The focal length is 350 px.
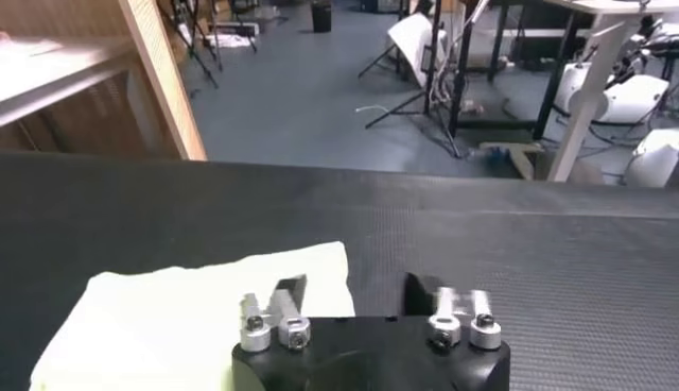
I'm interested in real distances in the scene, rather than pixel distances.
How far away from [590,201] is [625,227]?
33 mm

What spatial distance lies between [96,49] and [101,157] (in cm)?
62.3

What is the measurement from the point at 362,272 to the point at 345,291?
0.017 m

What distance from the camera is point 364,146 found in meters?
1.994

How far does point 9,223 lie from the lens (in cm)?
28.7

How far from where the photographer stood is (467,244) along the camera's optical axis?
249 mm

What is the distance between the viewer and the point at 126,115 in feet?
3.204

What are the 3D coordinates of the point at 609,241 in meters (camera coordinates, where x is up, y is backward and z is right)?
(-0.029, -0.245, 0.190)

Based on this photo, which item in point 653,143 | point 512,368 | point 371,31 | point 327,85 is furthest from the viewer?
point 371,31

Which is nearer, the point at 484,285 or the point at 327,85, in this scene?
the point at 484,285

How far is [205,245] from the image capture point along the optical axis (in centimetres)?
25.8

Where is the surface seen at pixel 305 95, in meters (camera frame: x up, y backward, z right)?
(0.810, -2.673, -0.281)

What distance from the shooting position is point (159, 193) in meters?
0.312

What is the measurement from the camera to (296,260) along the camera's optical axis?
0.260m

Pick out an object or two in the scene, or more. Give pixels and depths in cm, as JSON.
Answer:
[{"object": "shirt", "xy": [179, 307], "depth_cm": 23.5}]

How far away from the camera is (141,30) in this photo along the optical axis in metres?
0.735

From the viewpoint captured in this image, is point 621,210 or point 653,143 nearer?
point 621,210

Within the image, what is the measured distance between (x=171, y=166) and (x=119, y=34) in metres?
1.049
